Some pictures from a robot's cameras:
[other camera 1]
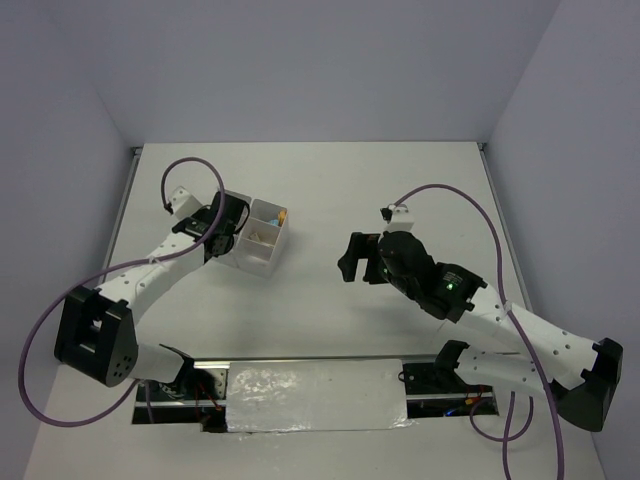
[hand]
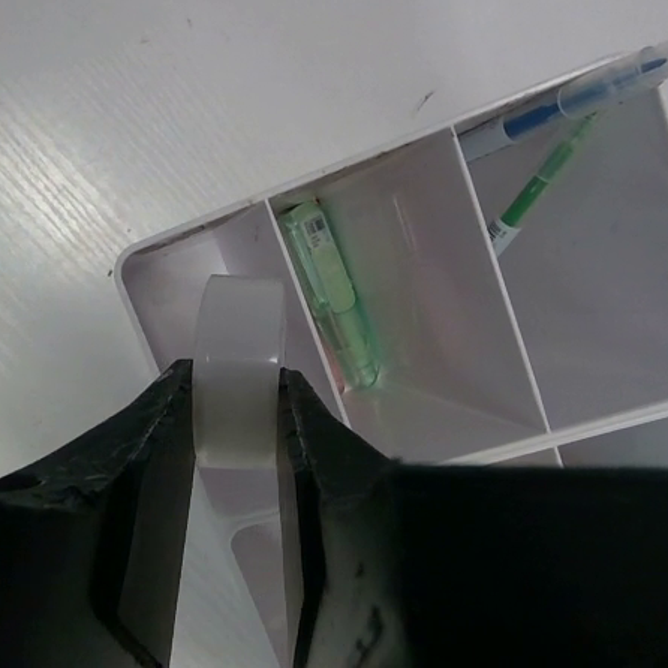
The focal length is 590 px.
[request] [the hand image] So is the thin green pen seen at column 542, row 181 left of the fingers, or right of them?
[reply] Right, that's it.
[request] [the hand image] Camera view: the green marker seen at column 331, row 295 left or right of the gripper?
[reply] Looks like right.
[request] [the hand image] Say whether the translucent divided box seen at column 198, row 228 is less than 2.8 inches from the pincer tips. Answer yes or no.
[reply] yes
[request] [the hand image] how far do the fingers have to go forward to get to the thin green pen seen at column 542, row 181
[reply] Something like 2.6 inches.
